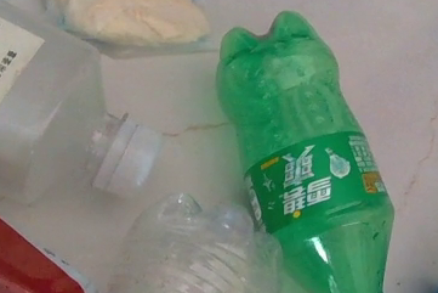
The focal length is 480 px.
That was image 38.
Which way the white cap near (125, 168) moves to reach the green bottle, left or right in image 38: right.
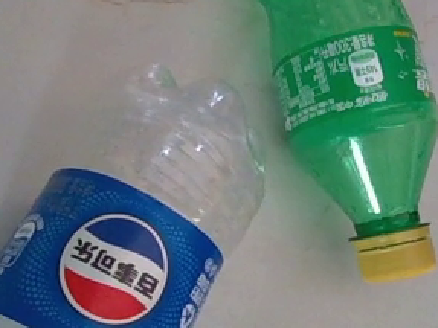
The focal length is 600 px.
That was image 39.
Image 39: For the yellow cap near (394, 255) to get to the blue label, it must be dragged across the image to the left.
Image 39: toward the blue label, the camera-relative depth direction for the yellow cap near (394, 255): closer
